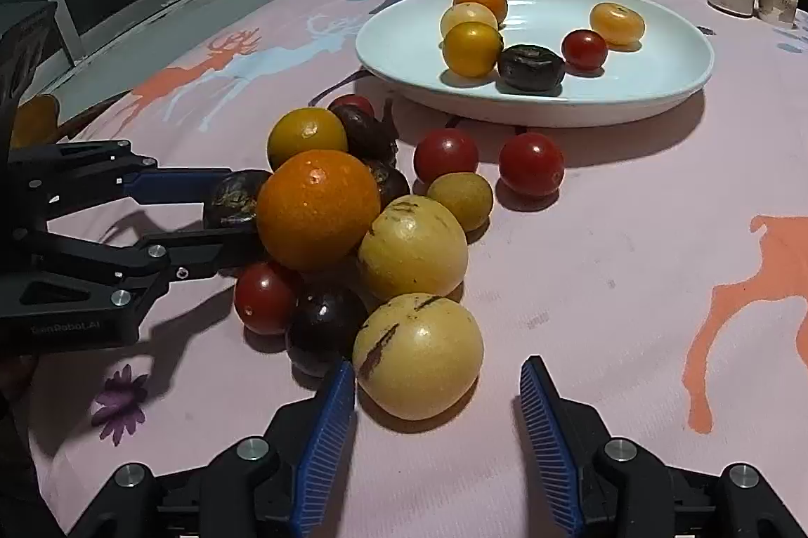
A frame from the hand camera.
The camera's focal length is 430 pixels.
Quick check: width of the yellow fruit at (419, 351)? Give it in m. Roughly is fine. Approximately 0.04 m
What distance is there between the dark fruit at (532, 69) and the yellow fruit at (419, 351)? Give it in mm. Approximately 186 mm
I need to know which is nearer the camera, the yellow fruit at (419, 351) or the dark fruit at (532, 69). The yellow fruit
